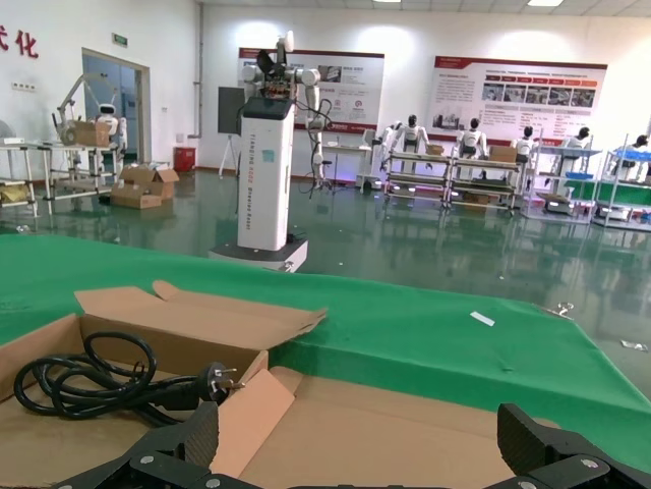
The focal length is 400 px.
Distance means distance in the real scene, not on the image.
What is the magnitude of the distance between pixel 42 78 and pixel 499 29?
6.193 m

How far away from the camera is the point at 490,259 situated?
12.341 ft

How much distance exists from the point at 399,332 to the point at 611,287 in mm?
3510

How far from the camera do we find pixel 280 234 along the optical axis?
2660mm

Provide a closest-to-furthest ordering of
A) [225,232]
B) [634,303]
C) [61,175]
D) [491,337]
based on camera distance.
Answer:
[491,337] < [634,303] < [225,232] < [61,175]

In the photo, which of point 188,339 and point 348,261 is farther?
point 348,261

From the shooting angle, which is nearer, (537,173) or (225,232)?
(225,232)

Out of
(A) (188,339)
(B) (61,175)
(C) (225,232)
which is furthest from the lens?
(B) (61,175)

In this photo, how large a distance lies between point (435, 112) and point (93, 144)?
15.844ft

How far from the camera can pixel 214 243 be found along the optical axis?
3.645 m

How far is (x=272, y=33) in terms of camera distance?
6.389 meters

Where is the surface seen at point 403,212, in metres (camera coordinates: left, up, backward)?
(-1.027, 0.468, -5.426)

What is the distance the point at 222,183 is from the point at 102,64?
7.500ft

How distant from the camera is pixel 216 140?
697.1 cm

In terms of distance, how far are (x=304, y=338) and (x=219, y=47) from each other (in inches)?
283.99

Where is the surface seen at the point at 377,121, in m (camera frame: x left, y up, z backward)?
(-0.804, 2.004, -6.382)

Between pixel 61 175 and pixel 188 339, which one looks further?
pixel 61 175

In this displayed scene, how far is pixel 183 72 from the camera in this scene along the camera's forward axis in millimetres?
6643

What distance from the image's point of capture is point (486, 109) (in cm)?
608.7

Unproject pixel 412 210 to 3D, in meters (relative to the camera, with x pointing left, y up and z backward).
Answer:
(-1.175, 0.506, -5.534)

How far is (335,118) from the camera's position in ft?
21.334

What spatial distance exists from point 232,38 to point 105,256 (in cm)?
677.0

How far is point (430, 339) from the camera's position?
58.7cm
